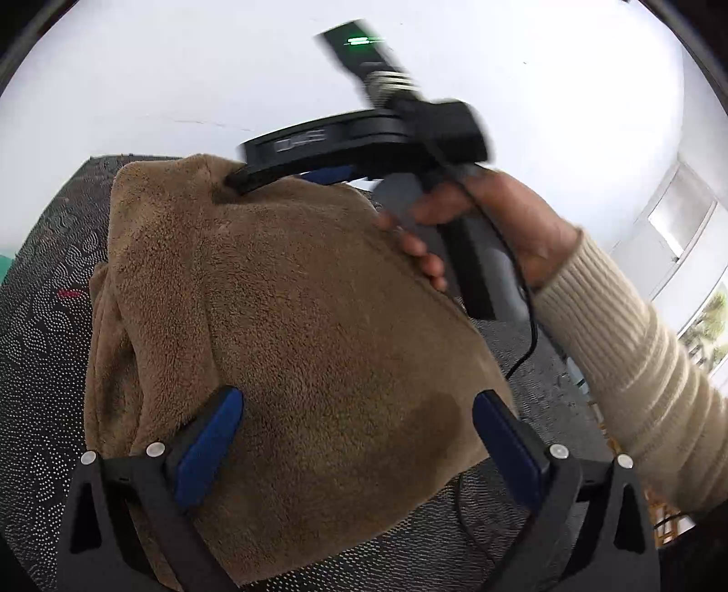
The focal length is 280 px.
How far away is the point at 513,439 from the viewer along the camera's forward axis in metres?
0.076

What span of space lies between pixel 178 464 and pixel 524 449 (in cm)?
10.2

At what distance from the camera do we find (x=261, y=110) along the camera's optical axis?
33.2 cm

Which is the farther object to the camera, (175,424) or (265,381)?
(265,381)

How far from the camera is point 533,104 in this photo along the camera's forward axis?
463 millimetres

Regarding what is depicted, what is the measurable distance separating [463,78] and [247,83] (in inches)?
15.81

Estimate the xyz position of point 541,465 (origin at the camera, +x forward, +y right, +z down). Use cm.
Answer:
(5.9, 5.2, 4.4)

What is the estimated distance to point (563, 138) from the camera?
22.56 inches

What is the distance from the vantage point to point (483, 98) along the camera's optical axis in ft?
1.421

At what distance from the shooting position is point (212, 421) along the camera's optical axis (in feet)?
0.255

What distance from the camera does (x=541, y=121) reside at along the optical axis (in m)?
0.512

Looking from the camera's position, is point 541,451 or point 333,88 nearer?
point 541,451

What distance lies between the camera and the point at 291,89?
0.320 meters

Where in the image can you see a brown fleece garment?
[318,328]

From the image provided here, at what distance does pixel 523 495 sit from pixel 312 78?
0.498 metres

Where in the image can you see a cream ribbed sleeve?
[637, 364]

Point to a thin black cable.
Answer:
(534, 334)

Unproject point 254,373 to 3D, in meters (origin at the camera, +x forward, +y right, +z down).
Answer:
(0.104, -0.042, 0.025)

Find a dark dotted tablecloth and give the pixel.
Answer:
(40, 346)

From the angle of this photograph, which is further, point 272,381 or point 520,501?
point 272,381

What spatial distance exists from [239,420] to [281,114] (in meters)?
0.440
